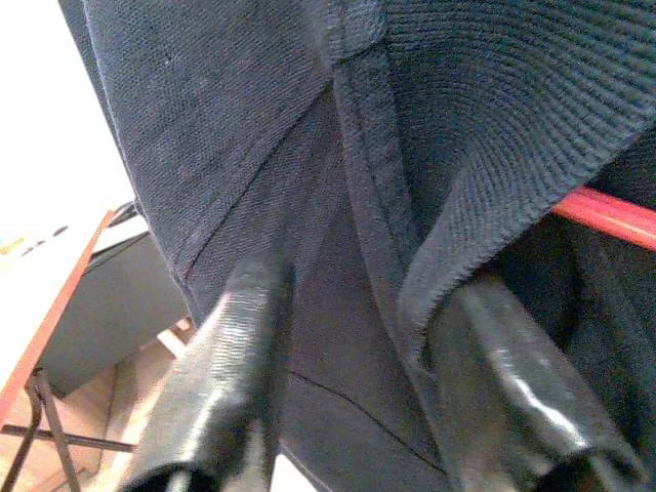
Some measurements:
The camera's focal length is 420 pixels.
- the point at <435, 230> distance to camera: 74 millimetres
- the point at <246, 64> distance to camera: 101 millimetres
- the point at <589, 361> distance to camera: 99 millimetres
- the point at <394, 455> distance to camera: 144 millimetres
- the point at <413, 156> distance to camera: 83 millimetres
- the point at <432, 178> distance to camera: 81 millimetres
